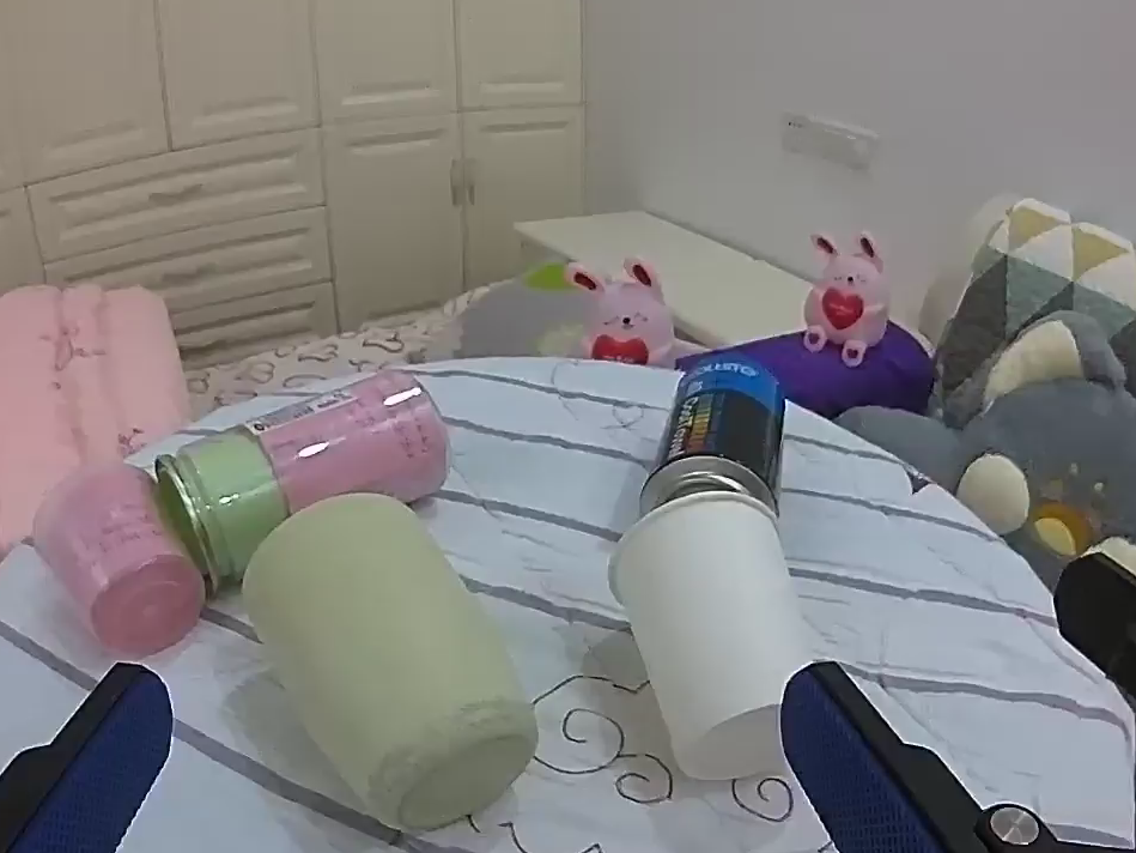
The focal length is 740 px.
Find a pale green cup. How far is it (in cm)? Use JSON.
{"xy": [387, 658], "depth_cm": 21.8}
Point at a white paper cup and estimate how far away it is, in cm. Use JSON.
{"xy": [710, 634], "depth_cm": 23.2}
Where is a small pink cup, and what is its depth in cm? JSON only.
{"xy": [120, 562], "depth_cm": 27.3}
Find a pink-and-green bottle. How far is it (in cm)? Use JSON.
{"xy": [321, 454], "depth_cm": 33.0}
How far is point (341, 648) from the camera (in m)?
0.223
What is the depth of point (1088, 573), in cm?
10.2
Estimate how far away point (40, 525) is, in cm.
29.1
